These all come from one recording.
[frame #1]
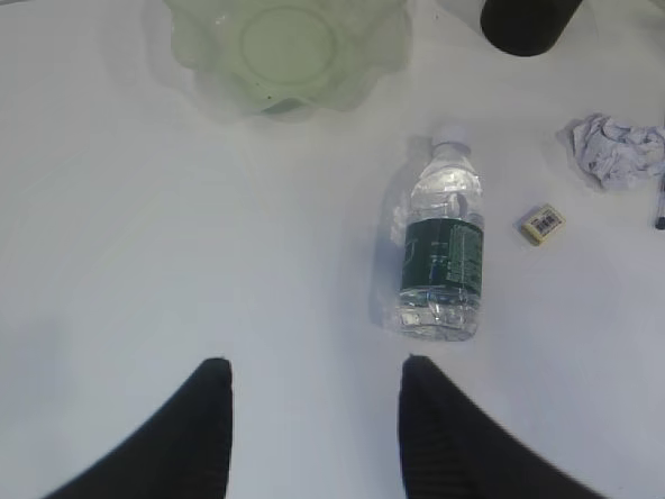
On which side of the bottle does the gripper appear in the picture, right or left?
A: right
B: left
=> B
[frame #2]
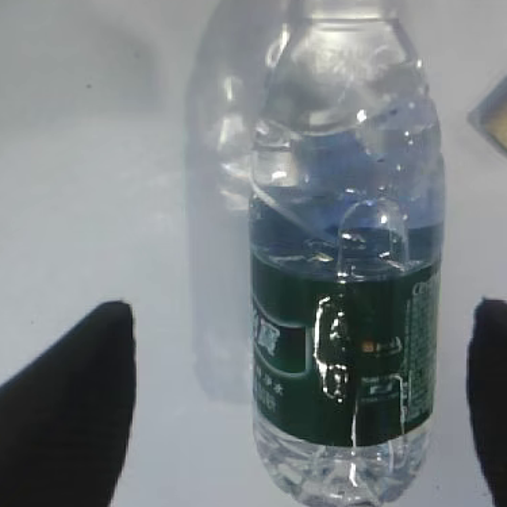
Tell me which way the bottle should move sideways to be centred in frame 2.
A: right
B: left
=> B
